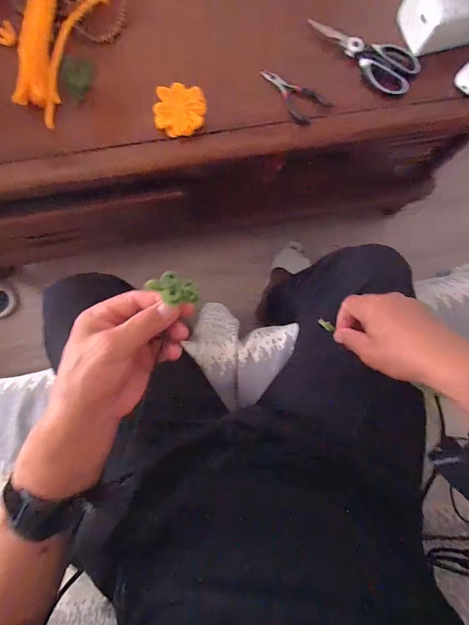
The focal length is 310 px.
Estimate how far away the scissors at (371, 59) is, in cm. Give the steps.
Edge pixels: (310, 27), (420, 64)
Physical size across the view ≈ 19.5 cm
Size in the image = √((420 − 310)² + (64 − 27)²) = 116 px
Depth = focal length × physical size ÷ size in the image = 310 × 19.5 ÷ 116 = 52.1 cm
